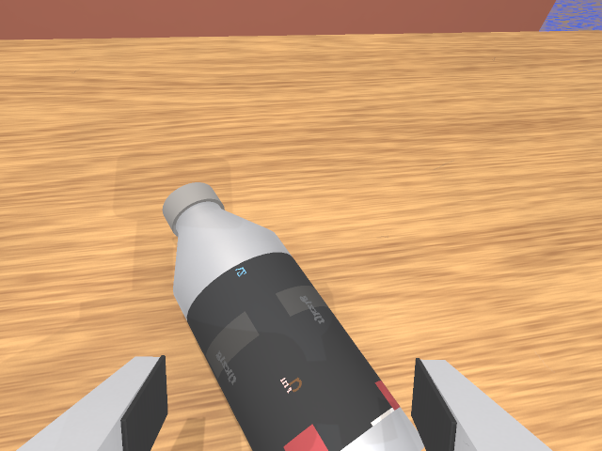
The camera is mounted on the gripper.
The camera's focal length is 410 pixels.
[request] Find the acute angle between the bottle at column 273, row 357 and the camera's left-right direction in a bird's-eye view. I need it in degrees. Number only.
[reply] 57
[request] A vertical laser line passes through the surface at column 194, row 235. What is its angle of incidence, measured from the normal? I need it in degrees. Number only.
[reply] 38
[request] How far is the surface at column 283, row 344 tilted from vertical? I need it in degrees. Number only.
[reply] 84
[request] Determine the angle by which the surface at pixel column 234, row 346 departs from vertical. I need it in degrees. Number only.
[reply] 49
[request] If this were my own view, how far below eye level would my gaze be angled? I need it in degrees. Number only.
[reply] 53
